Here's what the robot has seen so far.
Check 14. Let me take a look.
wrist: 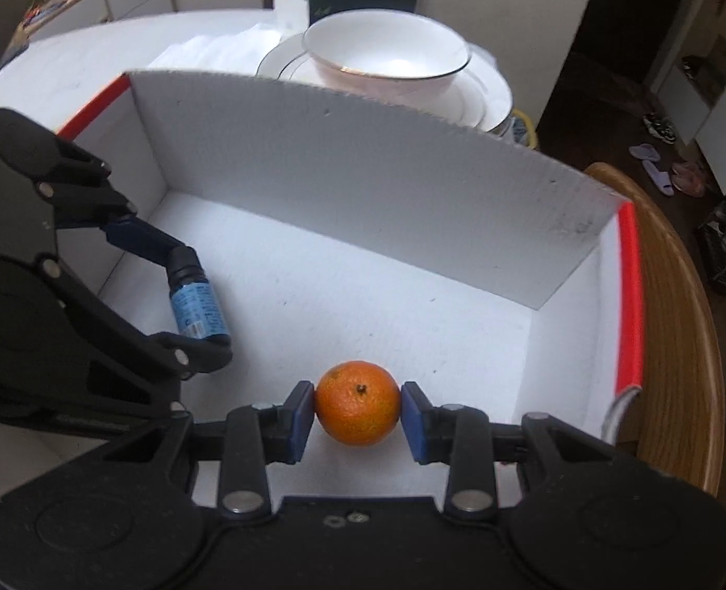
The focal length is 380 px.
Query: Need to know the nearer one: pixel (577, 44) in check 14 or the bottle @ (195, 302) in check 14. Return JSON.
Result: {"answer": "bottle @ (195, 302) in check 14"}
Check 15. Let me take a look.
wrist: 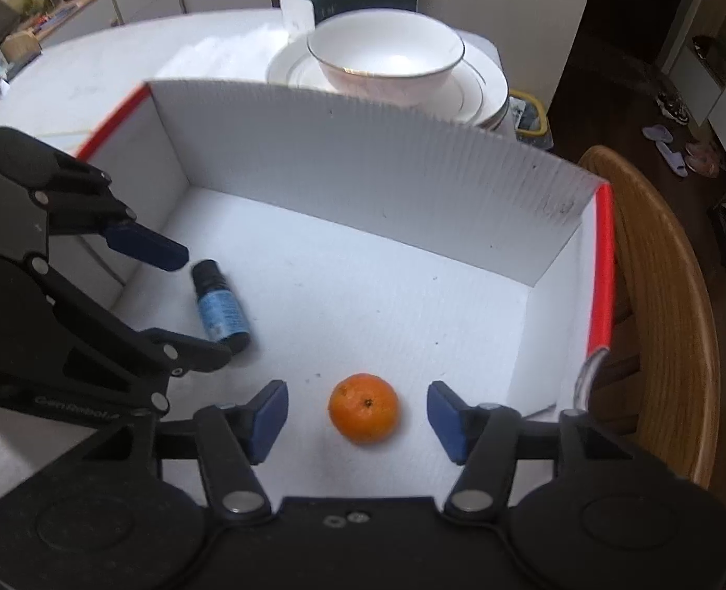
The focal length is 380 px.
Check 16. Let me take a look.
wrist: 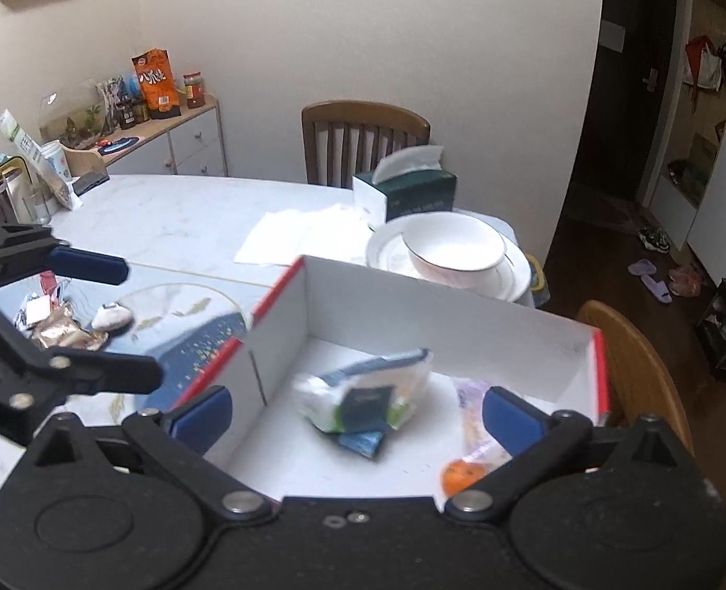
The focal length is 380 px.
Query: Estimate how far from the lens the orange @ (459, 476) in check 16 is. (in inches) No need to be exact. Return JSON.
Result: {"answer_in": 11}
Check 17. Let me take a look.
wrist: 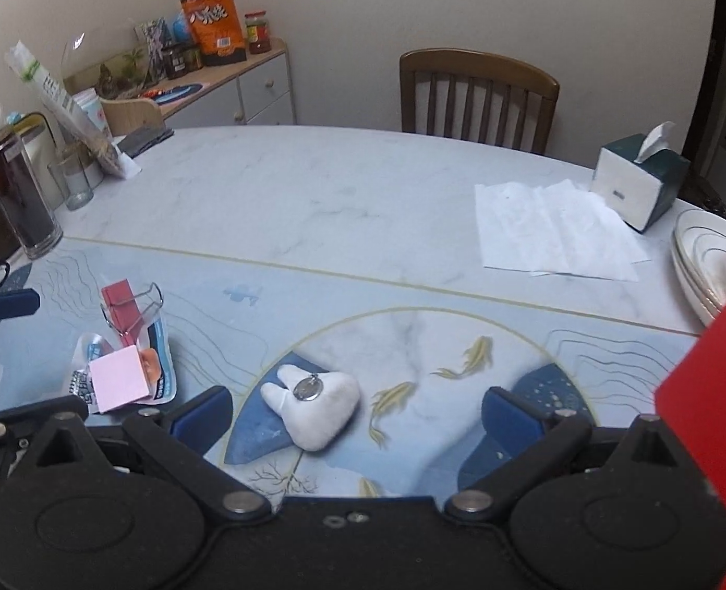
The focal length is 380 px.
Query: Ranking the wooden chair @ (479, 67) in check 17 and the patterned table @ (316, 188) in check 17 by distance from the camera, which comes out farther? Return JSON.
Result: {"answer": "wooden chair"}
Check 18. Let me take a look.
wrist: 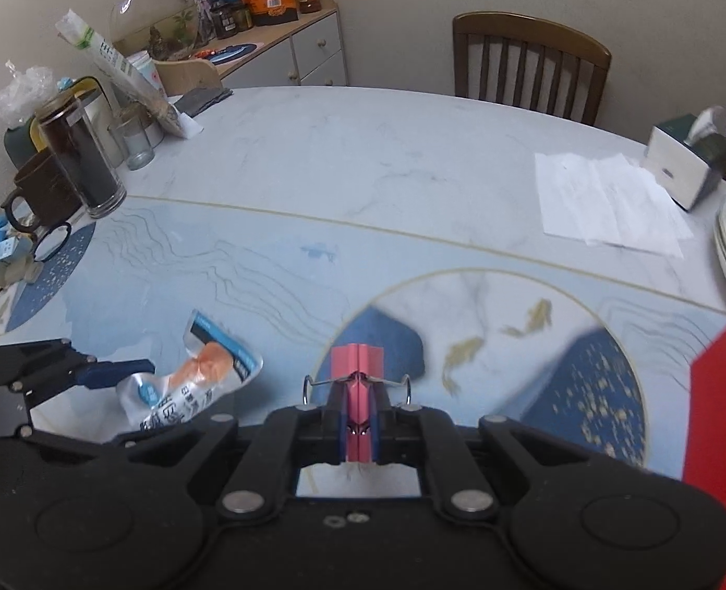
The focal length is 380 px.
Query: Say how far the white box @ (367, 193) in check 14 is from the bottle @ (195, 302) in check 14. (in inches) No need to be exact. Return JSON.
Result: {"answer_in": 4}
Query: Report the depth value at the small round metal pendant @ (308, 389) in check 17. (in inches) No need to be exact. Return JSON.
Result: {"answer_in": 9}
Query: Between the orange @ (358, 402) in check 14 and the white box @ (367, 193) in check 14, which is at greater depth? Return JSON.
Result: {"answer": "white box"}
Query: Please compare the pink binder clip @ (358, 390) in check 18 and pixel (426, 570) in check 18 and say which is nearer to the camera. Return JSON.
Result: {"answer": "pixel (426, 570) in check 18"}
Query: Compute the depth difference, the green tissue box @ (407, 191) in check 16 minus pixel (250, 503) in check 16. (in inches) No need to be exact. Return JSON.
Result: {"answer_in": 20}
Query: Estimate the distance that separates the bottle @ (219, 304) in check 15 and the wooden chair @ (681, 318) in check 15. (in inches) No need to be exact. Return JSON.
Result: {"answer_in": 13}
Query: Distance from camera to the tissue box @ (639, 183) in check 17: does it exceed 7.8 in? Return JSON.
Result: {"answer": true}
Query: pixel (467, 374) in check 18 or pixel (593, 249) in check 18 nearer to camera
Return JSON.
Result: {"answer": "pixel (467, 374) in check 18"}
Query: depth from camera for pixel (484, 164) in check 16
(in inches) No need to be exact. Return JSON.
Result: {"answer_in": 48}
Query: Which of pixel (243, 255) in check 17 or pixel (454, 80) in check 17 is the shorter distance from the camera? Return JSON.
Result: {"answer": "pixel (243, 255) in check 17"}
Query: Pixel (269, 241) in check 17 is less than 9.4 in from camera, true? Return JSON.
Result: {"answer": false}
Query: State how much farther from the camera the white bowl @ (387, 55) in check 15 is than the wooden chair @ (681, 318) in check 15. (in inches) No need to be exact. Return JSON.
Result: {"answer_in": 2}
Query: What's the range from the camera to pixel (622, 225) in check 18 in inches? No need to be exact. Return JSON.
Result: {"answer_in": 13}
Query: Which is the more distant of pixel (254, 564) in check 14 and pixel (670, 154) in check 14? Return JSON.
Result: {"answer": "pixel (670, 154) in check 14"}
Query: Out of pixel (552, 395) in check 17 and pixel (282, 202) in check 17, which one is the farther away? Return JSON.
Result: {"answer": "pixel (282, 202) in check 17"}
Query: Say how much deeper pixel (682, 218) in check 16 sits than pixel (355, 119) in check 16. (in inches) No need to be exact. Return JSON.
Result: {"answer_in": 27}
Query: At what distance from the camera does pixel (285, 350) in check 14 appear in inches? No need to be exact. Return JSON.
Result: {"answer_in": 8}
